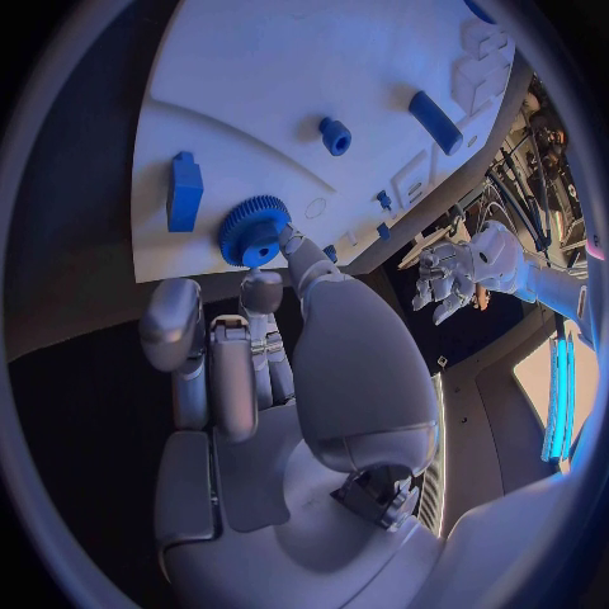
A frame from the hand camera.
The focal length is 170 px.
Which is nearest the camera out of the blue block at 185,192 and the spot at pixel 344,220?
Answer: The blue block at 185,192
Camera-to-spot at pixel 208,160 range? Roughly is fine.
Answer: 7cm
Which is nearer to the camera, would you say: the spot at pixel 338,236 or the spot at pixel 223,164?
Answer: The spot at pixel 223,164
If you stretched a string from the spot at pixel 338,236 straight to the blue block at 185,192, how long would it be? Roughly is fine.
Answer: 21cm
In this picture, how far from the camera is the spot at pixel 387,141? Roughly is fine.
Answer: 10cm
